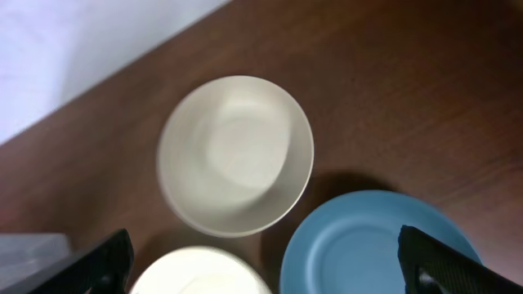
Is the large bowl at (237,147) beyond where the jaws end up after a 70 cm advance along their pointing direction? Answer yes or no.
no
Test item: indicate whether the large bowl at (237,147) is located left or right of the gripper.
For the large bowl at (237,147), it's left.
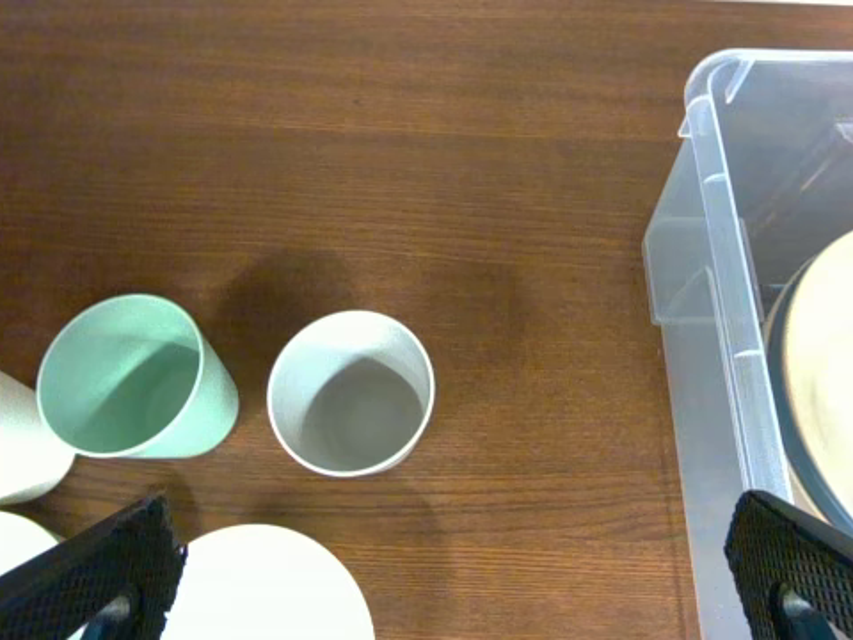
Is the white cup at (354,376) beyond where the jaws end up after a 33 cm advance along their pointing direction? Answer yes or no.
no
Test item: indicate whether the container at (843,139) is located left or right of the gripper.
For the container, it's right.
